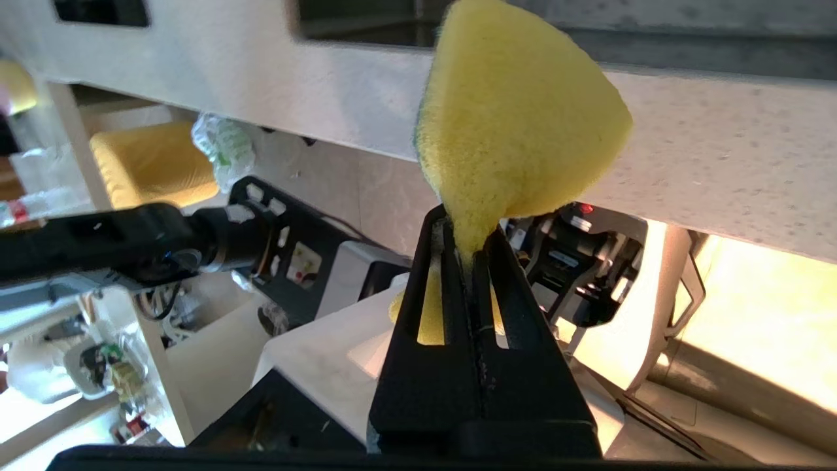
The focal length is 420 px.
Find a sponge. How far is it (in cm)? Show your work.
Position in the image: (516, 118)
Edges: (422, 169), (582, 50)
Span in the image = √((582 - 422)² + (169 - 50)²) = 199 px
True span ≈ 6.0 cm
Distance from the camera = focal length × true span / span in the image = 420 × 6.0 / 199 = 12.7 cm
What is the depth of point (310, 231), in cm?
56.7
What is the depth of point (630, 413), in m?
0.393
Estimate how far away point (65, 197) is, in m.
1.111
